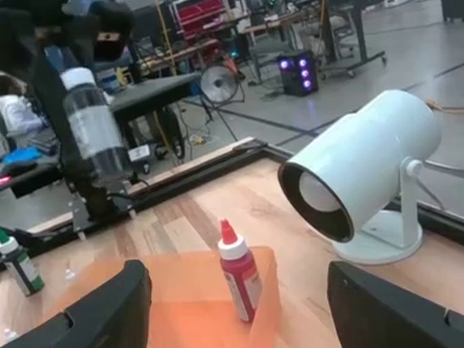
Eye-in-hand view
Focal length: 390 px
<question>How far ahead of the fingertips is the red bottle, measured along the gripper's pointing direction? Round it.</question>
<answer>10 inches.</answer>
